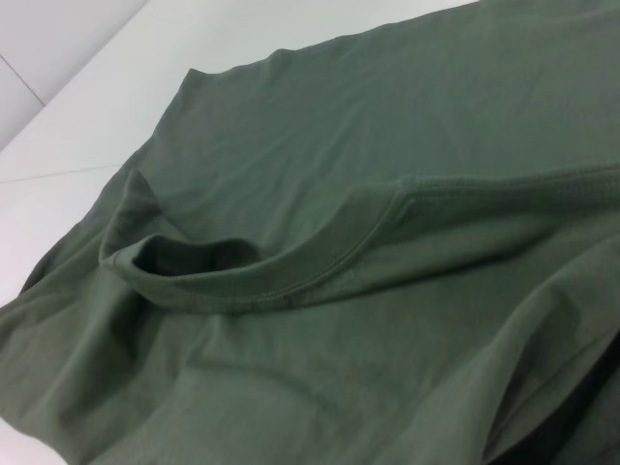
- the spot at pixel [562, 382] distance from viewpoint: 231 millimeters
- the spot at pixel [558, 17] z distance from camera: 434 millimeters
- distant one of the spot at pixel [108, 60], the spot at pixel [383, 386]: The spot at pixel [108, 60]
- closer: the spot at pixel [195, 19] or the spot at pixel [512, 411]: The spot at pixel [512, 411]
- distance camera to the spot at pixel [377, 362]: 279 millimeters
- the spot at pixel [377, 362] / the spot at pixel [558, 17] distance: 308 millimeters
